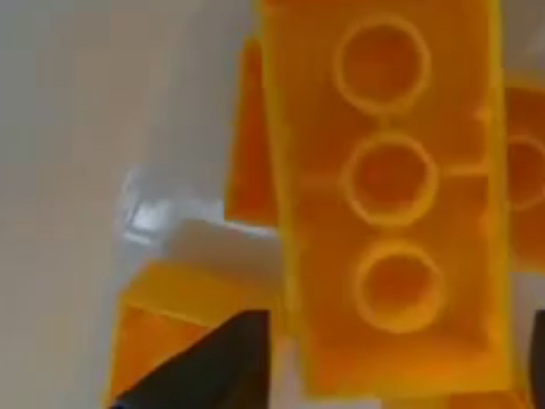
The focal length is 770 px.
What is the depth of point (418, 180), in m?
0.10
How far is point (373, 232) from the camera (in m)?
0.10
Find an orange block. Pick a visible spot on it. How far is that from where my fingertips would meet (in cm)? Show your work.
Where the fingertips would meet: at (414, 351), depth ~ 11.0 cm
Orange block: at (381, 13), depth ~ 9.9 cm
Ahead = object depth - fingertip depth = 9.9 - 11.0 = -1.1 cm
Right of the fingertips ~ -0.5 cm
Down from the fingertips ~ -4.6 cm
Distance = sqrt(ahead**2 + right**2 + down**2) = sqrt((-1.1)**2 + (-0.5)**2 + (-4.6)**2) = 4.8 cm
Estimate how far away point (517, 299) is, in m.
0.16
